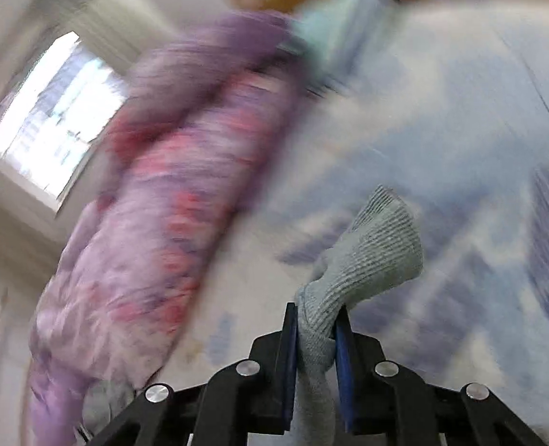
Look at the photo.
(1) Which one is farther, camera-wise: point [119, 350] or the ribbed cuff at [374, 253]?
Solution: Point [119, 350]
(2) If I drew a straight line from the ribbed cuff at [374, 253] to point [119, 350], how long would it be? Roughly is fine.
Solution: 23 in
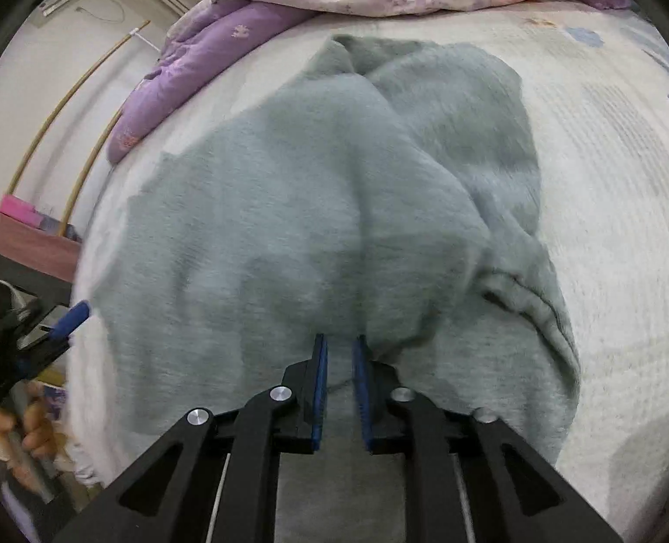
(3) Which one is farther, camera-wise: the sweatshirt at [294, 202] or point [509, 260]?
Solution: The sweatshirt at [294, 202]
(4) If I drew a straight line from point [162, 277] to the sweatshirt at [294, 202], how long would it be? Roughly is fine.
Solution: 5 in
